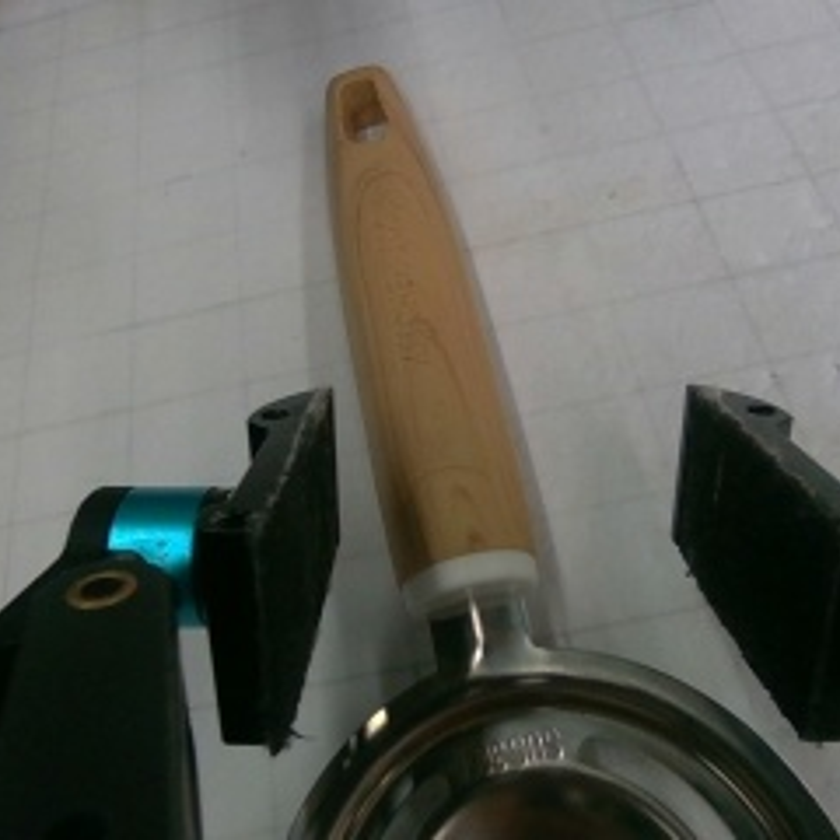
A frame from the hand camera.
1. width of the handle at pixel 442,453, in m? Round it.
0.02 meters wide.
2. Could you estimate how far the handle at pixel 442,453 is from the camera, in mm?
Around 116 millimeters.
